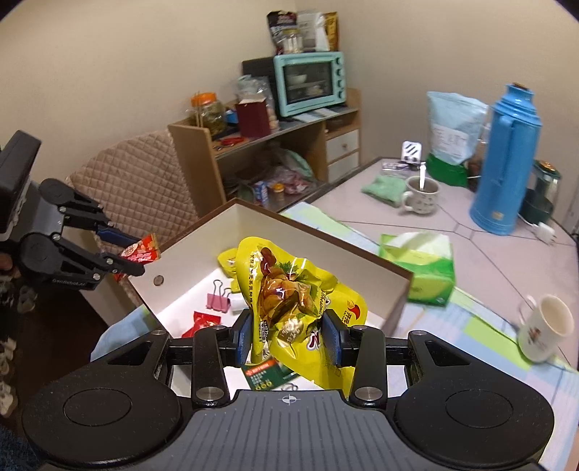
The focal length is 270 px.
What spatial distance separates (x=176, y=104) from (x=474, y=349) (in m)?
1.31

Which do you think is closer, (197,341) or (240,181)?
(197,341)

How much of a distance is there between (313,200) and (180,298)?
39.6 centimetres

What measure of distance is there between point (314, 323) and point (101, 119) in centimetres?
118.7

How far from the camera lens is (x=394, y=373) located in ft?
1.01

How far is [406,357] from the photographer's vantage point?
83 mm

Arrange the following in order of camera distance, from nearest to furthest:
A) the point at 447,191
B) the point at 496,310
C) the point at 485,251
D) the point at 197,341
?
the point at 197,341, the point at 496,310, the point at 485,251, the point at 447,191

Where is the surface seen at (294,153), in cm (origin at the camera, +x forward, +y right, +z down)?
(124.0, 3.2, -46.2)

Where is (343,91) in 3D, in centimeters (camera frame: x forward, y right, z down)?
(125.1, 30.2, -84.4)

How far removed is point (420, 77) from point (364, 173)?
0.80 meters

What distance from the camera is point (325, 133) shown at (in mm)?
1216

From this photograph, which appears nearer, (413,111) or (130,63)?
(130,63)

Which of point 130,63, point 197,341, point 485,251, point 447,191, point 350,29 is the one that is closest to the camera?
point 197,341

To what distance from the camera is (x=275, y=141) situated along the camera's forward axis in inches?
53.41

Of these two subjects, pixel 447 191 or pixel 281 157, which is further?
pixel 281 157

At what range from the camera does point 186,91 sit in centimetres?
101.8

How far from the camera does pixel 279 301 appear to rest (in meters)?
0.13

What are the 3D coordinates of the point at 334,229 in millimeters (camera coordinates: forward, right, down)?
(573, 101, -44)

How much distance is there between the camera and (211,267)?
0.50m

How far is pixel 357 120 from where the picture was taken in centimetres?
136.2

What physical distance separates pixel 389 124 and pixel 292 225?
1.17m

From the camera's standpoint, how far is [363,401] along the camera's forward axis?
5.5cm

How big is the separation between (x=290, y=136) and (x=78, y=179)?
1021mm
